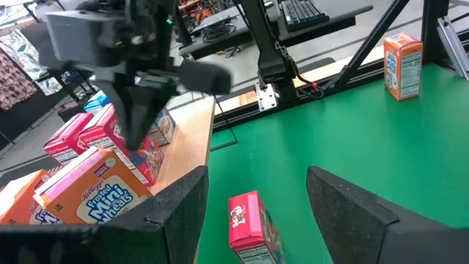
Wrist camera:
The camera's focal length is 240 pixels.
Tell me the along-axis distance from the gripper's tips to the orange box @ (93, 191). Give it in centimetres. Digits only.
10.6

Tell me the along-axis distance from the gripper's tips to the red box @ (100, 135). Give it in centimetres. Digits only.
19.3

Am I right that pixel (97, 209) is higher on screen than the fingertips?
no

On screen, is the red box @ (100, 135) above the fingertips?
yes

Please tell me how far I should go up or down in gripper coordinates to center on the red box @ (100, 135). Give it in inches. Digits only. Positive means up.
-2.0

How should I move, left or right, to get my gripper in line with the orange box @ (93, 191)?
left

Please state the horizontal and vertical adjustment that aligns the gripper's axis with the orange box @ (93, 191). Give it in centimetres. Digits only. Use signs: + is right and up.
[-15.4, -7.9]

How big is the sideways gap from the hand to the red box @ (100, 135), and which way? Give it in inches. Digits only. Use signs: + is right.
-7.5

